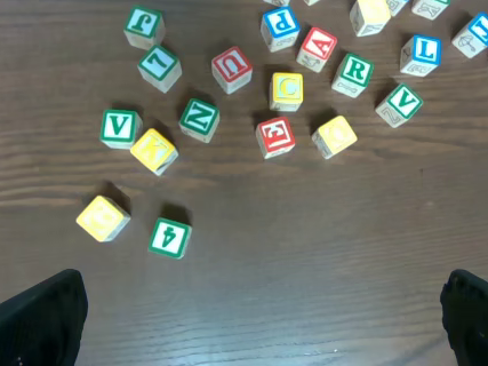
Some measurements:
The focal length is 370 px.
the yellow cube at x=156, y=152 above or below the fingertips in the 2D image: above
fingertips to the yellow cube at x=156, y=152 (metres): 0.266
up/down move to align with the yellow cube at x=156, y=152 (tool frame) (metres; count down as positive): 0.071
